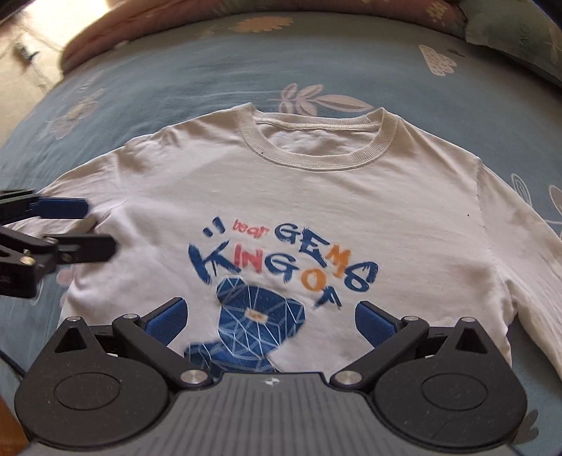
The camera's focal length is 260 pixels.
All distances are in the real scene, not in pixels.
What's the length of the vector from the spot at pixel (429, 275) to the spot at pixel (468, 136)?
0.198 m
As seen in the photo, which lies farther from the camera: the spot at pixel (186, 196) or the spot at pixel (429, 275)?
the spot at pixel (186, 196)
How far does the spot at pixel (259, 195) lie from the point of view of this shot?
0.230 m
Which has the larger depth value, the spot at pixel (468, 136) or the spot at pixel (442, 311)?
the spot at pixel (468, 136)
If I'm looking through this camera, how far away is the spot at pixel (171, 344)?
0.181 m
